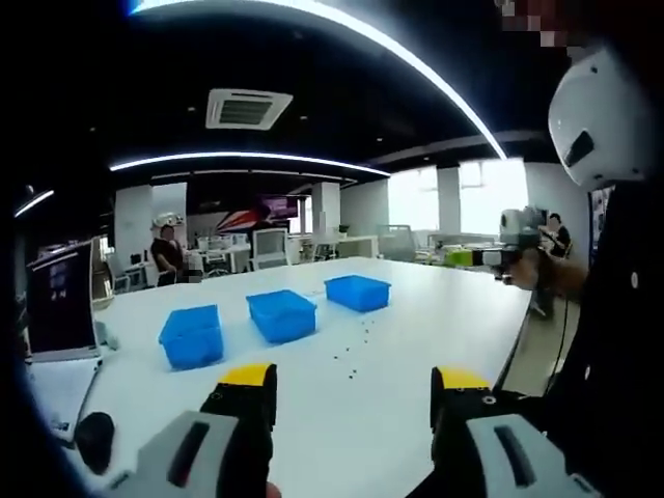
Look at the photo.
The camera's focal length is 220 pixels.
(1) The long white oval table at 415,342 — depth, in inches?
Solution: The camera sees the long white oval table at 415,342 at a depth of 14.3 inches.
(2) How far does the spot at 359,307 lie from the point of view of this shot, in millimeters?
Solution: From the lens, the spot at 359,307 is about 526 millimeters away.
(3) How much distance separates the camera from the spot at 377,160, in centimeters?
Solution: Seen from the camera, the spot at 377,160 lies at a depth of 434.9 centimeters.
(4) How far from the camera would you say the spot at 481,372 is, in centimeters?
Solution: The spot at 481,372 is at a depth of 25.0 centimeters.
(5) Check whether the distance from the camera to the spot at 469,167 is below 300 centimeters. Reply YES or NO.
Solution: NO
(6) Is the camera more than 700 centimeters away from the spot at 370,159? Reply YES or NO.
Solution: NO
